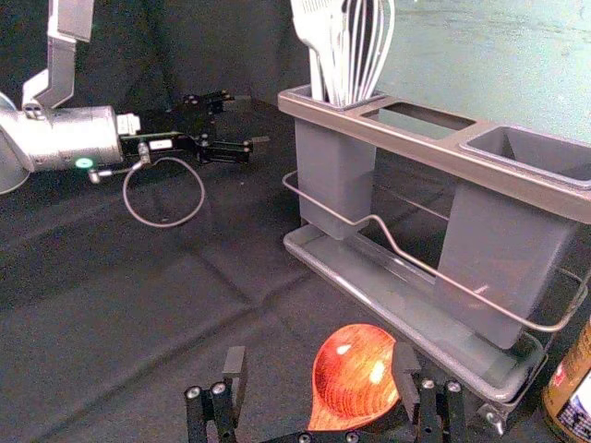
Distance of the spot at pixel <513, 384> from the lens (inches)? 9
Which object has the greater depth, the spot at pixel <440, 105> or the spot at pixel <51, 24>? spot at pixel <440, 105>
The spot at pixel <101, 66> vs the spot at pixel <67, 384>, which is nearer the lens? spot at pixel <67, 384>
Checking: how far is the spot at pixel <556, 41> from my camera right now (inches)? 23
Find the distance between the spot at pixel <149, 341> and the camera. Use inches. 12
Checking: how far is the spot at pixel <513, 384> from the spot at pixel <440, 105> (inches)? 27
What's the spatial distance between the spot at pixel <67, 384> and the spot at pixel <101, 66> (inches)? 24
